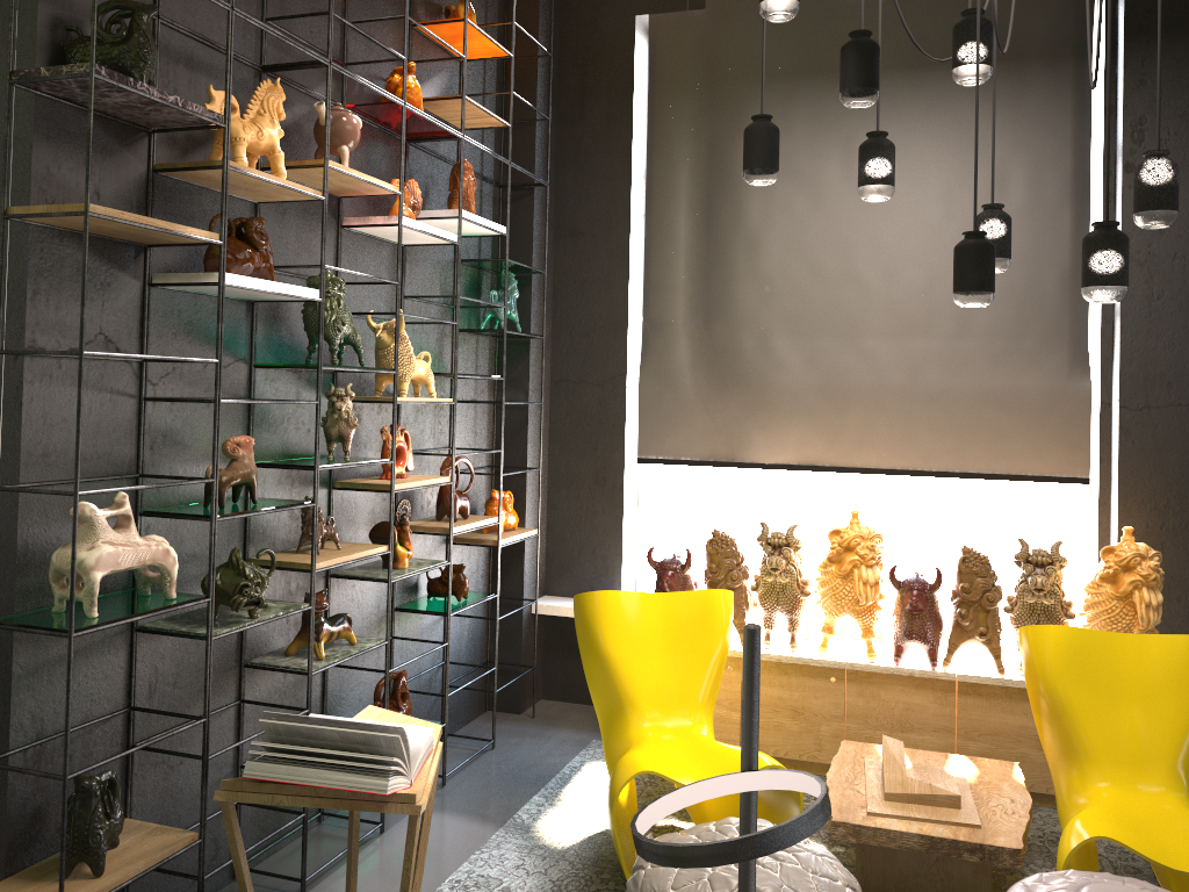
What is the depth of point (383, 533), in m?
4.059
